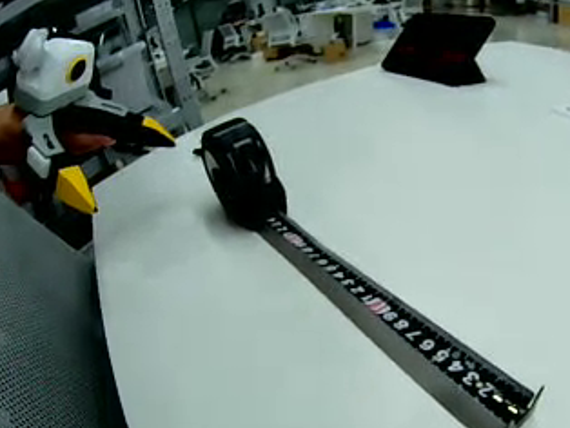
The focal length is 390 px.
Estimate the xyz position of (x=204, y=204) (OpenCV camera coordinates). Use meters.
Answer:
(-0.089, -0.012, 0.418)

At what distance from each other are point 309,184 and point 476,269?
0.667ft

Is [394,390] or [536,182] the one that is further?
[536,182]

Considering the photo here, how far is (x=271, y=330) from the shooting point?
224mm

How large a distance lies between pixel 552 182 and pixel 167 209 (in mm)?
400

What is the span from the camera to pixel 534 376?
0.144 meters

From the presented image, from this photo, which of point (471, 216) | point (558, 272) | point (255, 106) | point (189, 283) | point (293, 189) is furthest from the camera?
point (255, 106)

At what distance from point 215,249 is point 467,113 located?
0.350 metres

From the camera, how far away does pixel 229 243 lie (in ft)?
1.079

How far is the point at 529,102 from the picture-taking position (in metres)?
0.442

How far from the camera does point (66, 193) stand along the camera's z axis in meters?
0.289

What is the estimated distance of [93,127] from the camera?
1.225 feet

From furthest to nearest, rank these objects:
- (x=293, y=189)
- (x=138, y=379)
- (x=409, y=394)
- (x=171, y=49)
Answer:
(x=171, y=49)
(x=293, y=189)
(x=138, y=379)
(x=409, y=394)

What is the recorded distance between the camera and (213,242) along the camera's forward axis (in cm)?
34.2

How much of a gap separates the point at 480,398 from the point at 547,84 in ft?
1.925

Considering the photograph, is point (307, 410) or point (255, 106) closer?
point (307, 410)

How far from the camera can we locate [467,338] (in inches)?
6.93

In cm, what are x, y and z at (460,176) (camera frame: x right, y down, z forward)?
(15.2, -3.6, 31.4)

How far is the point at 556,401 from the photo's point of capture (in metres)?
0.128

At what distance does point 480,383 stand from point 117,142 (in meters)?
0.391

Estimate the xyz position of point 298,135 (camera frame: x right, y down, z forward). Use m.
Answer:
(0.015, -0.106, 0.510)

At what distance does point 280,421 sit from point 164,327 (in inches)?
4.98

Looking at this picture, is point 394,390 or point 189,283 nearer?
point 394,390
